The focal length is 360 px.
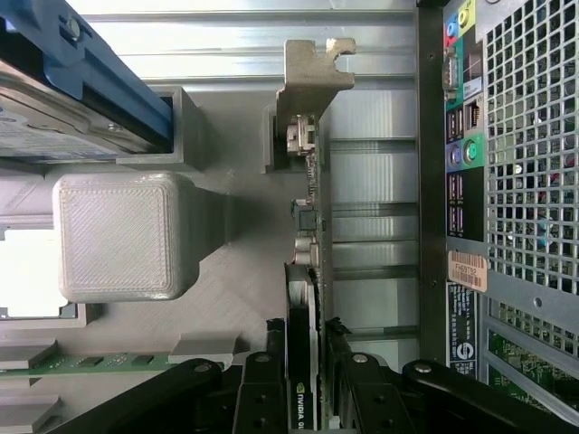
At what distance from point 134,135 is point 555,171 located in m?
0.158

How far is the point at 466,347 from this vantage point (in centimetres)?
21.1

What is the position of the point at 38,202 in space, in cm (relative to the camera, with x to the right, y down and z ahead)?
(-14.8, -1.1, 20.9)

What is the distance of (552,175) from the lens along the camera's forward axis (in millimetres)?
128

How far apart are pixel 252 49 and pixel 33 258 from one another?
0.176 meters

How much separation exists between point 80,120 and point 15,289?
13.7 centimetres

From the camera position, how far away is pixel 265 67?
219 millimetres

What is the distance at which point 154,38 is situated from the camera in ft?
0.710

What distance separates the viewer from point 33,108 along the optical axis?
10.0 centimetres

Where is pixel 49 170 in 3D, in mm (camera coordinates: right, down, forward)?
(-141, -30, 208)

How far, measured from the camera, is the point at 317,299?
0.142m

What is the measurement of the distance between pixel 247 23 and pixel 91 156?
4.80 inches

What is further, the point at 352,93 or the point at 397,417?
the point at 352,93

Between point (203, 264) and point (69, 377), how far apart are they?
4.21 inches

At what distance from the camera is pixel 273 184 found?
0.217 m

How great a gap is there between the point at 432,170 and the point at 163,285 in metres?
0.176

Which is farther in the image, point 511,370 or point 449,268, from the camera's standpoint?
point 449,268

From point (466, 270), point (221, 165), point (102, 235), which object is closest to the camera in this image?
point (102, 235)

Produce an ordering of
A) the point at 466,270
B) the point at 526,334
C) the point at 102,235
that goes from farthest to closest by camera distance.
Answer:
the point at 466,270 > the point at 526,334 > the point at 102,235

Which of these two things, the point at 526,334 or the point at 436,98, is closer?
the point at 526,334

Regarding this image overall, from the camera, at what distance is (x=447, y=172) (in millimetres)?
203

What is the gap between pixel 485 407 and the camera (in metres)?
0.083

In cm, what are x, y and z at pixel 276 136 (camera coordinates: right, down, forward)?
(-0.6, -4.2, 17.6)
